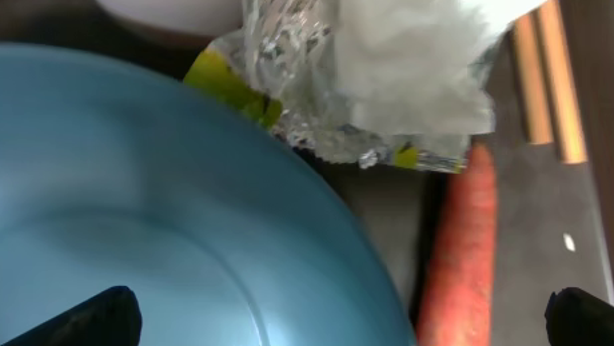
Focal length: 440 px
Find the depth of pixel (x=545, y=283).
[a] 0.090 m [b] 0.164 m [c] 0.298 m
b
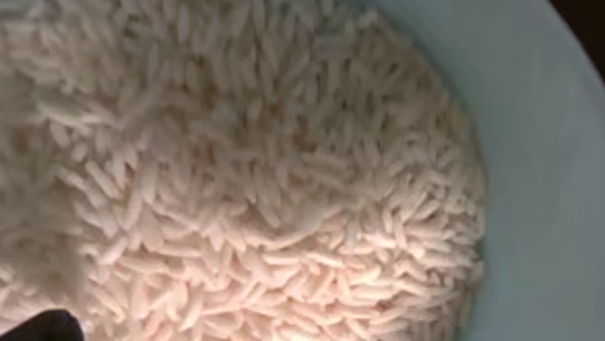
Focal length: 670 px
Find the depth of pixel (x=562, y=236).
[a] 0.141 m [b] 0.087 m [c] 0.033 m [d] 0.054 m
b
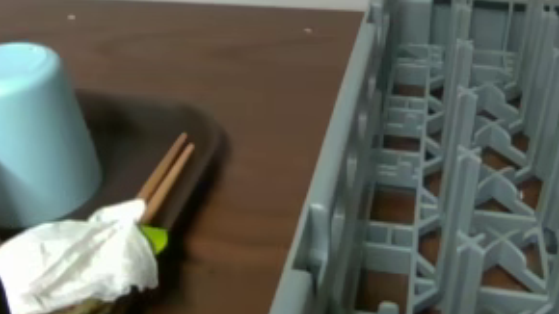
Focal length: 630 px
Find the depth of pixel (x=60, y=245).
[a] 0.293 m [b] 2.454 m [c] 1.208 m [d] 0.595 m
a
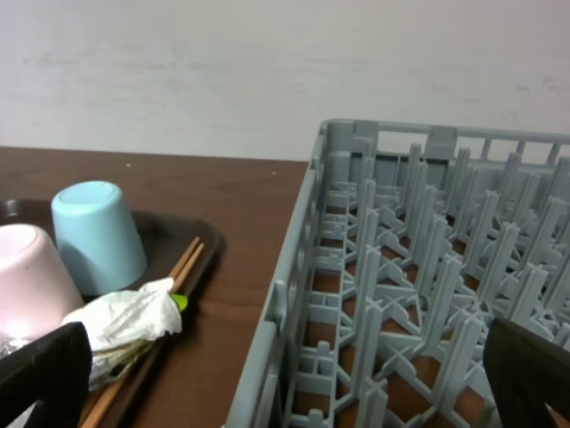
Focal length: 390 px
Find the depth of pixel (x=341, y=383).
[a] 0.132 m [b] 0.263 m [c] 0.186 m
b
